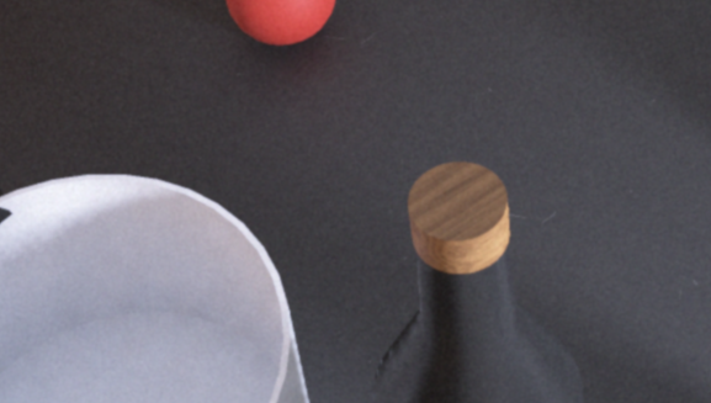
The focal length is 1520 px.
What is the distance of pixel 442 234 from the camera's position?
0.45 meters

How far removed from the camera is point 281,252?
0.83 meters

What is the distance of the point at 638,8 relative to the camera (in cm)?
90.9

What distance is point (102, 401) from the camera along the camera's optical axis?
780 mm

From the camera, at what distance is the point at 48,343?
0.81 metres

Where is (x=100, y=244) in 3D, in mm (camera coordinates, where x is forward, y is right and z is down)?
(764, -128, 22)

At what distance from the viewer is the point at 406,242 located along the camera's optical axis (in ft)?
2.70

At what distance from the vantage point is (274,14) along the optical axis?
882mm

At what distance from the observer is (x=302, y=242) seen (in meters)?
0.83

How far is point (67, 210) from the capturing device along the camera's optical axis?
74.1 cm
